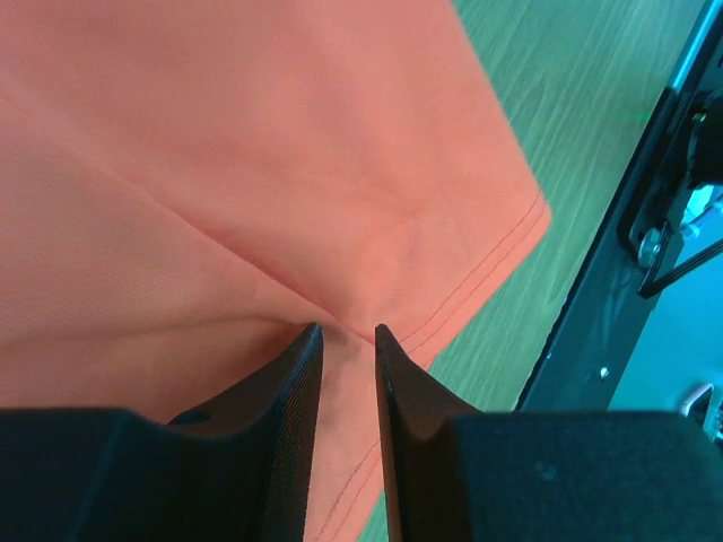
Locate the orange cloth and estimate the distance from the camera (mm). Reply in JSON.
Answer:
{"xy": [282, 147], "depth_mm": 137}

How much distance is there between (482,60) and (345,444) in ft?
0.548

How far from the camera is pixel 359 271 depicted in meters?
0.163

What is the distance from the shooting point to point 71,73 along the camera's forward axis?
0.101 metres

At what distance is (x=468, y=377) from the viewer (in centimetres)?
23.4

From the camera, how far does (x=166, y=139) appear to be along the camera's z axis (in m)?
0.118

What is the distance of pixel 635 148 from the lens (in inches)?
11.74

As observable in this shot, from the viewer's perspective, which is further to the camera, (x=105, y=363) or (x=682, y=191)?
(x=682, y=191)

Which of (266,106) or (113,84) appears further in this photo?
(266,106)

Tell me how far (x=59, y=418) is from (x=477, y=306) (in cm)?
17.2

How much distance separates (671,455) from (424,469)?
24 mm

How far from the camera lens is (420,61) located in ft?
0.502

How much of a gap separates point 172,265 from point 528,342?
0.702 ft

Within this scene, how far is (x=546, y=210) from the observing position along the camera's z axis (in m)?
0.202

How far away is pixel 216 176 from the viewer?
0.128 m

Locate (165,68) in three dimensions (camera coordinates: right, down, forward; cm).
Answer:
(-5.1, -5.4, 11.3)

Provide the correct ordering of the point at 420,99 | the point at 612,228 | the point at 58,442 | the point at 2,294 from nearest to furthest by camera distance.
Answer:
the point at 58,442 < the point at 2,294 < the point at 420,99 < the point at 612,228

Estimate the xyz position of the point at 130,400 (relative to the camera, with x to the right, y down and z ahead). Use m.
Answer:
(-0.066, 0.035, 0.123)
